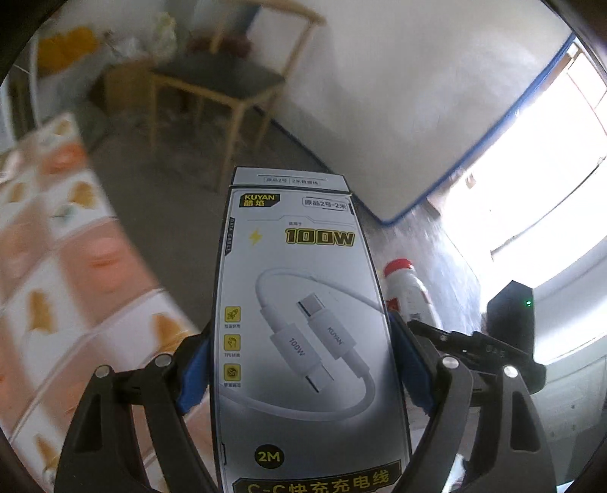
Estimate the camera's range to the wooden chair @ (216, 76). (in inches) The depth is 19.8 in.
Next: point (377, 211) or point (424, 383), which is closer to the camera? That would be point (424, 383).
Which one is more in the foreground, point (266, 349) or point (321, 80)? That would be point (266, 349).
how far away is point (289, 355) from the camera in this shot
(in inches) The camera is 3.3 in from point (289, 355).
